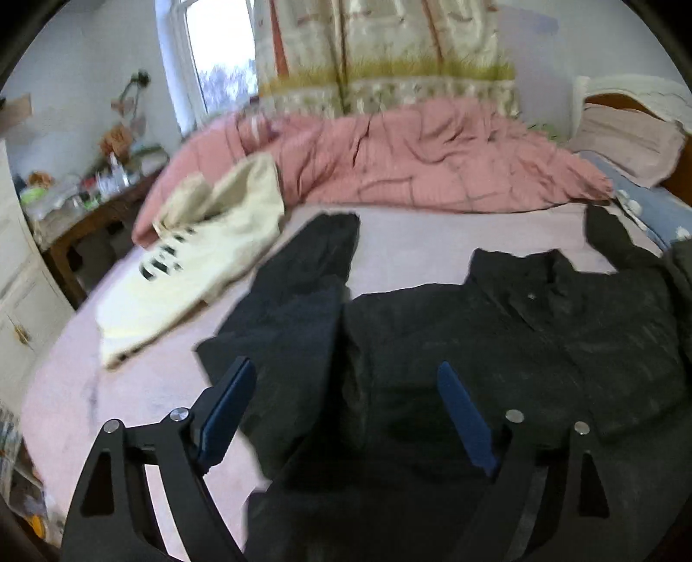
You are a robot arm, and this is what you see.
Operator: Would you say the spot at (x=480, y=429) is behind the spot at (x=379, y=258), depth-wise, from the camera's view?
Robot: no
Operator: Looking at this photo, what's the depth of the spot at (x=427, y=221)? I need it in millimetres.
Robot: 477
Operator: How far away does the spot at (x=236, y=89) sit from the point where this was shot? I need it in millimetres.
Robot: 1098
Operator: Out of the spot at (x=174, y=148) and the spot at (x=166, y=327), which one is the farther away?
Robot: spot at (x=174, y=148)
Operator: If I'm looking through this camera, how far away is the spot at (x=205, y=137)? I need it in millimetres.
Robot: 544
